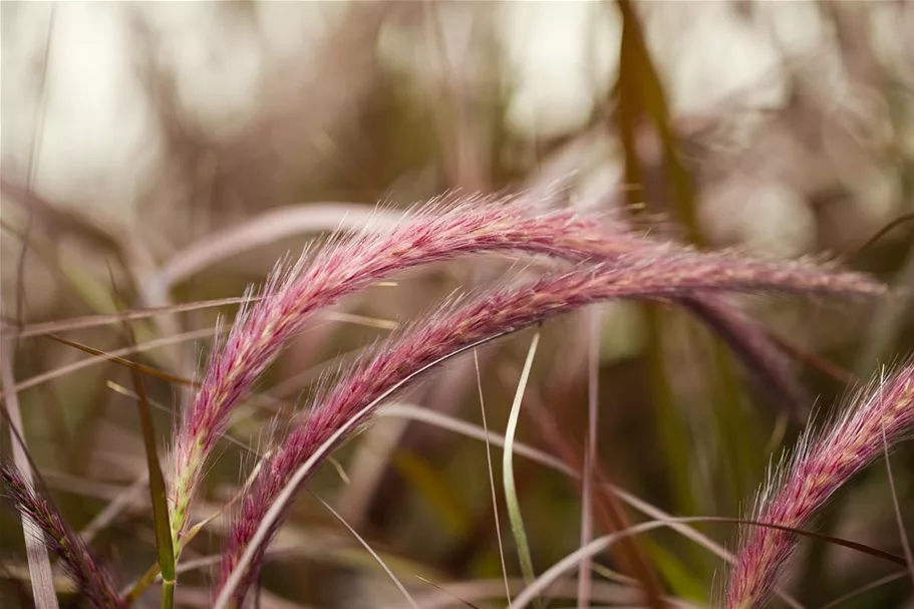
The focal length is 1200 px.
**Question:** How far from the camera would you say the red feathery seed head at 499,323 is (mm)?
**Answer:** The camera is separated from the red feathery seed head at 499,323 by 305 mm.

